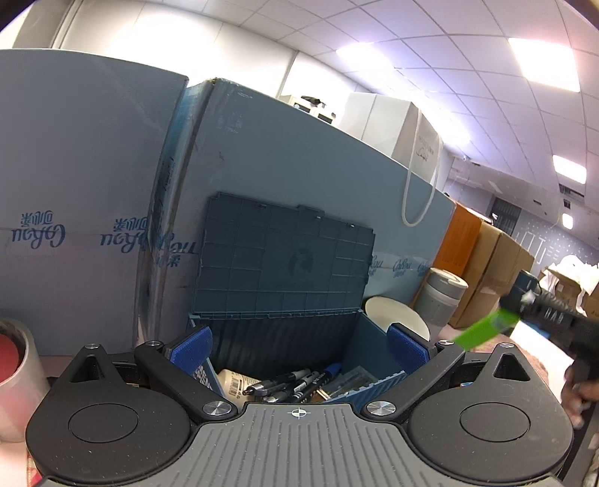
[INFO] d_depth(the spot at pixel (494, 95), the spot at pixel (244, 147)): 195.9 centimeters.
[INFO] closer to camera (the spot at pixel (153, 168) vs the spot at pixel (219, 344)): The spot at pixel (153, 168).
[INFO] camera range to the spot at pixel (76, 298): 18.8 centimeters.
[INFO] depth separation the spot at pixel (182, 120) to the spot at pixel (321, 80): 335.2 centimeters.
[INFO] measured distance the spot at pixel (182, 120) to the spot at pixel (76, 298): 17.7 centimeters.
